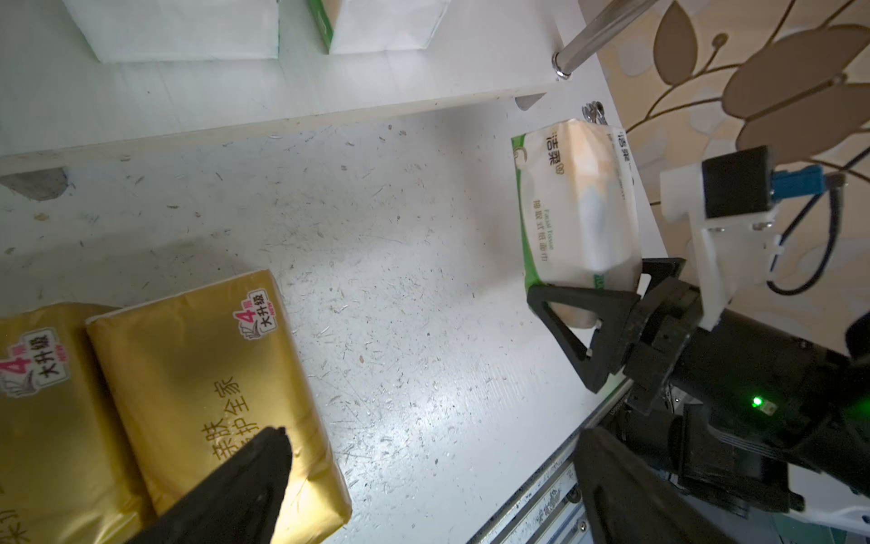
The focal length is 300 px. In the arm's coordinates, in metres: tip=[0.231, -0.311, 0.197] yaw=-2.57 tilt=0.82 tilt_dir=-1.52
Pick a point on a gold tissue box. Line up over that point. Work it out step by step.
Gold tissue box: at (197, 357)
Where the gripper would land: (329, 382)
Offset right in the image ≈ -0.081 m
Offset up in the image ≈ 0.022 m
Image right, in the arm's axes = (cos(yaw), sin(yaw)) = (cos(-2.57), sin(-2.57)) = (-0.841, -0.541)
Image up, in the arm's axes = (-sin(yaw), cos(yaw)) = (0.541, -0.841)
Move = offset right · image right + offset up · image up = -0.081 · (-0.841, -0.541) + 0.022 · (0.541, -0.841) = (0.080, 0.025) m
Goal = tip + move = (0.231, -0.311) + (0.080, 0.025) = (0.311, -0.286) m
Length of the move = √(0.080² + 0.025²) = 0.084 m
Already lined up (within 0.02 m)? 0.084 ≥ 0.02, so no
